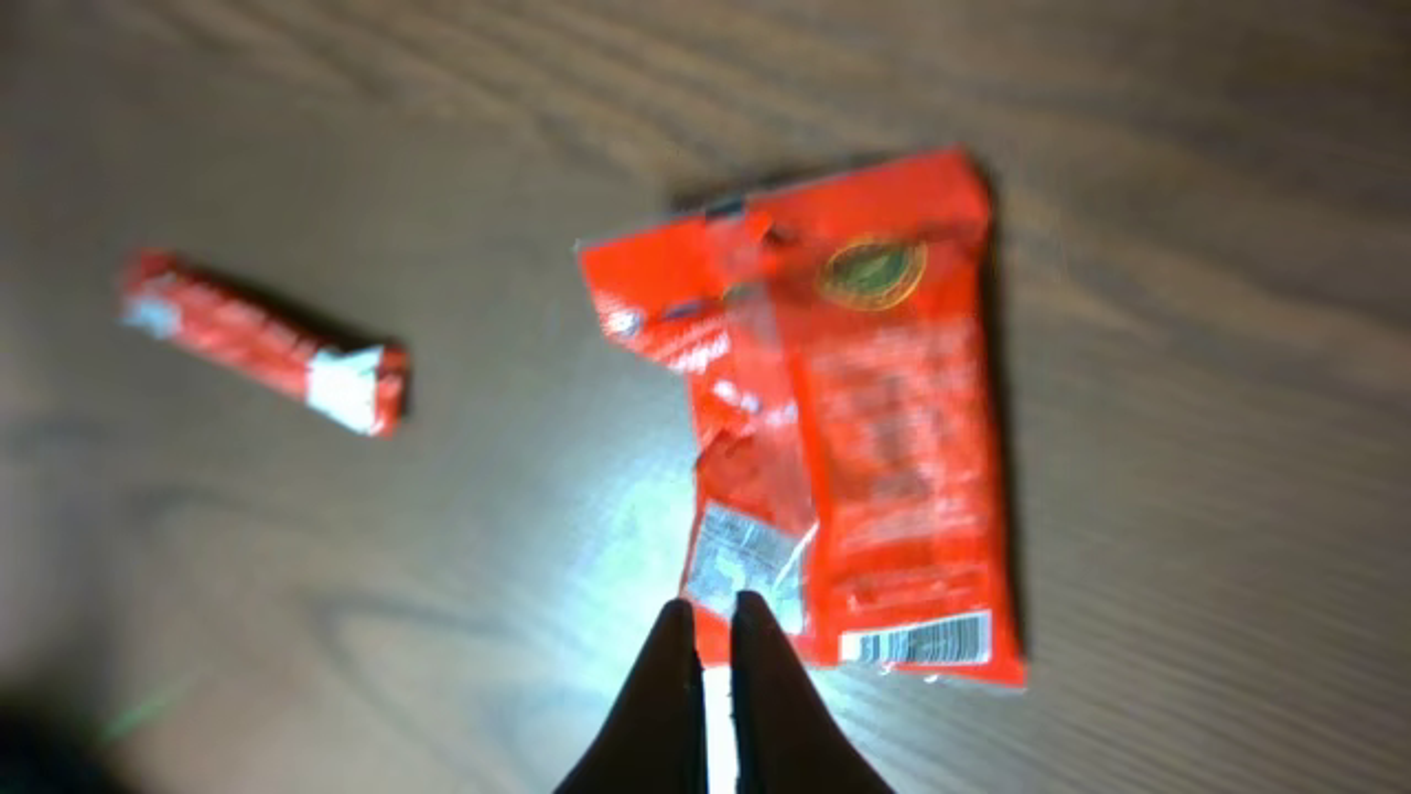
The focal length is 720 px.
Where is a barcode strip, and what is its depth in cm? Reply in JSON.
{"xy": [949, 640], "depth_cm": 20.7}
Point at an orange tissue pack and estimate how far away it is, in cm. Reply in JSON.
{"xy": [796, 294], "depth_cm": 20.1}
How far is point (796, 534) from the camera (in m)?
0.205
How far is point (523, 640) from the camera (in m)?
0.283
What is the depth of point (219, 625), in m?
0.336
